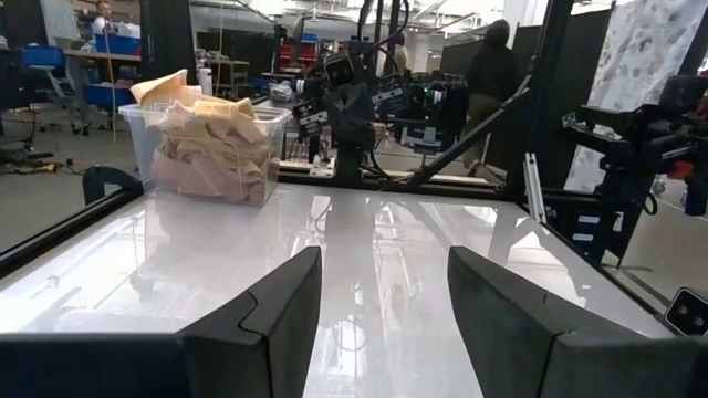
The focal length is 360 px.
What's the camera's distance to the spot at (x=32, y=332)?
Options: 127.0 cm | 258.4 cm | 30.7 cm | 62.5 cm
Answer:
30.7 cm
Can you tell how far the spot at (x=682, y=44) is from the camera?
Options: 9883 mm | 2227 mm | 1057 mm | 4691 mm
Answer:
2227 mm
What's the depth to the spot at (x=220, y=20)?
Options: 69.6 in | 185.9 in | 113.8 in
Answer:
185.9 in
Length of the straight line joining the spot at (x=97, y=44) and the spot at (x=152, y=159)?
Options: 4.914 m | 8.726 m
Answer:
4.914 m
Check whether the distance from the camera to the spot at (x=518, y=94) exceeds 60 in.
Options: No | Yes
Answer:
No
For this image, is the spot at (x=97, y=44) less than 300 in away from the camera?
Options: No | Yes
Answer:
Yes
